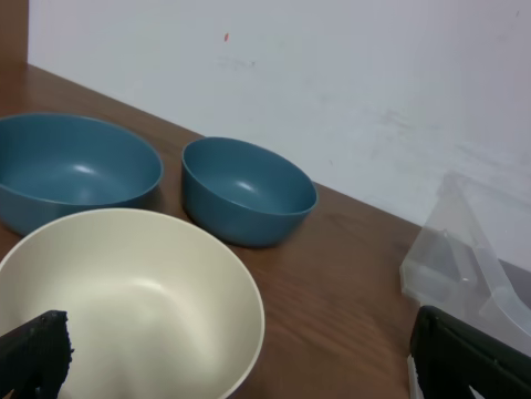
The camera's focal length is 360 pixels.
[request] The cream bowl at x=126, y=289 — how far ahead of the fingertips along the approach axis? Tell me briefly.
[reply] Around 6.3 in forward.
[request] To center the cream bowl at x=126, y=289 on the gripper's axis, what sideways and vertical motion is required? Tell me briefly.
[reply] Move 3.4 in left and 4.8 in down.
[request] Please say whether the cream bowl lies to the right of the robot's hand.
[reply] No
